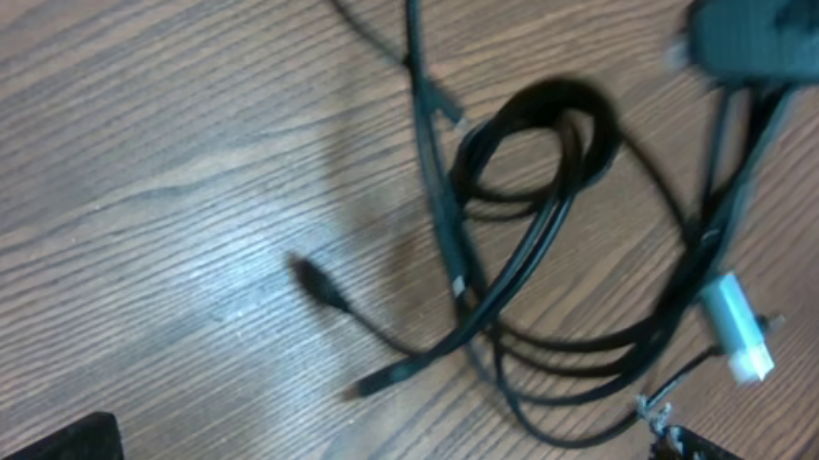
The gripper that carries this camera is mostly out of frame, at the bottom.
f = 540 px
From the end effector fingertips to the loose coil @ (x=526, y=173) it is 28 cm.
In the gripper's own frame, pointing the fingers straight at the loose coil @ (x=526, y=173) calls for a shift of 8 cm right and 3 cm down.
